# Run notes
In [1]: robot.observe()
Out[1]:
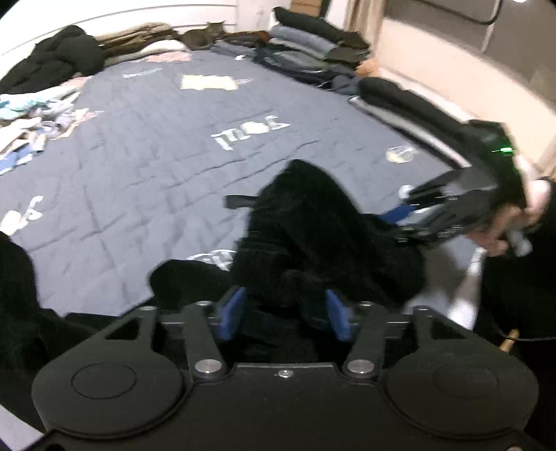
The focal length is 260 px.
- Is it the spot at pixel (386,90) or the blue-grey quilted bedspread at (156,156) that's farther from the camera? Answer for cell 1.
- The spot at pixel (386,90).
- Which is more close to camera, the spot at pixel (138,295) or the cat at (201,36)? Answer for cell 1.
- The spot at pixel (138,295).
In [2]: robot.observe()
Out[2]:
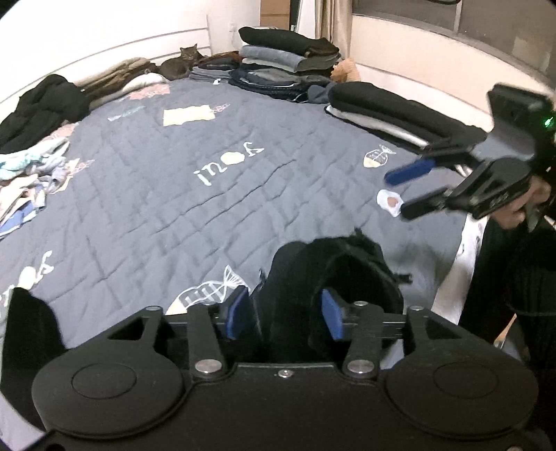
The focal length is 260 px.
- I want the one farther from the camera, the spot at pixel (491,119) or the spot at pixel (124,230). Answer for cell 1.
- The spot at pixel (491,119).
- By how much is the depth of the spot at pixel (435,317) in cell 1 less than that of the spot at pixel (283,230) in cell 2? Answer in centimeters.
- 37.4 centimetres.
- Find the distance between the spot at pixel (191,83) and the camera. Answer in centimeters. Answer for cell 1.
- 77.8 centimetres.
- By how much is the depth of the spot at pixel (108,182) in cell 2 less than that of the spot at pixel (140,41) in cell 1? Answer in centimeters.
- 32.0 centimetres.
